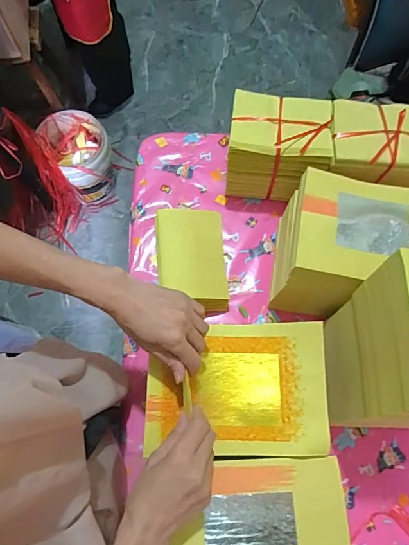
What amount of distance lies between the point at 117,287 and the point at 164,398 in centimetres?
15.6

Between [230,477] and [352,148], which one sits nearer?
[230,477]

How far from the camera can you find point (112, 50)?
152.7cm

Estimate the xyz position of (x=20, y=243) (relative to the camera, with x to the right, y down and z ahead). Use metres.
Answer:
(-0.188, -0.030, 0.375)

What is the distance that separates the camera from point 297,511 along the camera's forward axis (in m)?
0.423

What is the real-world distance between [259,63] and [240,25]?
0.639ft

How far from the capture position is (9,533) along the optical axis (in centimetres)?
25.0

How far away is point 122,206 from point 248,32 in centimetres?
101.9

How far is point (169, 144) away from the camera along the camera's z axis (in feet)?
2.387

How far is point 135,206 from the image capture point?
690 mm

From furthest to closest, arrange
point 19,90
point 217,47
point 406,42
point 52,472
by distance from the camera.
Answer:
point 217,47 → point 19,90 → point 406,42 → point 52,472

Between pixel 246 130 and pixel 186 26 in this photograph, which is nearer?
pixel 246 130

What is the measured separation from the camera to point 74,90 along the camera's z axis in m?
1.631

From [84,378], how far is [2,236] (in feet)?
0.702

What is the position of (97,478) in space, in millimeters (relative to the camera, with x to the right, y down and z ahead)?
(-118, 227, 402)

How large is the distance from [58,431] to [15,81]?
1.749m

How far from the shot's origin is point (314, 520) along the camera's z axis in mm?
420

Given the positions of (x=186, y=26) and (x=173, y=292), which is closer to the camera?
(x=173, y=292)

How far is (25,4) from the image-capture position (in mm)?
1168

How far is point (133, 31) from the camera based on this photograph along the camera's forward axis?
1.730 metres

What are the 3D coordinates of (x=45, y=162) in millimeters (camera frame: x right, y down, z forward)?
(-532, -369, 1244)

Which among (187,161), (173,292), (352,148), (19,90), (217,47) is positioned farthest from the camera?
(217,47)

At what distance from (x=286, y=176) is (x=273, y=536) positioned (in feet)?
1.674
